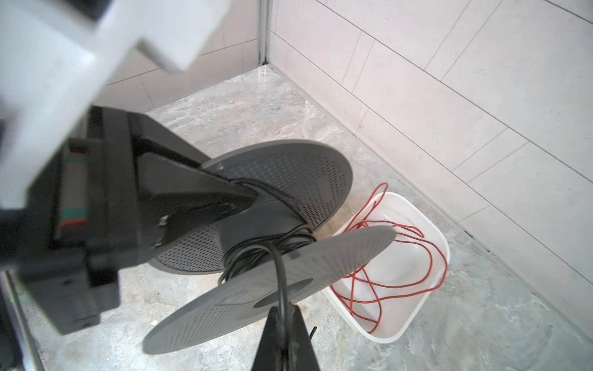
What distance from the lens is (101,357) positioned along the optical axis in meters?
0.300

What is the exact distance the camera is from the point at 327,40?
20.69 inches

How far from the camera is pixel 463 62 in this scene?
36.4cm

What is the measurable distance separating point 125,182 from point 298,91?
0.639 m

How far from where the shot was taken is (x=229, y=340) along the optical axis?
328 millimetres

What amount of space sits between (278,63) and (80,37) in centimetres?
75.4

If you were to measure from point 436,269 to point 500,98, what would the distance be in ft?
0.959

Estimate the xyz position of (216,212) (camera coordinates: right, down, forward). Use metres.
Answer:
(-0.047, 0.008, 0.142)

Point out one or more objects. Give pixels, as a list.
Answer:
- grey spool [225,311]
- loose red wire [365,223]

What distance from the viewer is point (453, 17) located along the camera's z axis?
0.346m

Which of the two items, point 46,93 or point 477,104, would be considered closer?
point 46,93

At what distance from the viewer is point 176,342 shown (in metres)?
0.139

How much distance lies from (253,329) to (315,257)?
0.956 feet

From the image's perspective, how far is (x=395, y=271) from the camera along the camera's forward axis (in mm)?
411

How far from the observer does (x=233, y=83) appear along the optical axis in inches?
24.05

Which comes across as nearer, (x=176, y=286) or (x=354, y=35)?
(x=176, y=286)

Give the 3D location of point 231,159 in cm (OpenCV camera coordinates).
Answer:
(-3.2, -2.2, 12.2)

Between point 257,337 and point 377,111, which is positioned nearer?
point 257,337
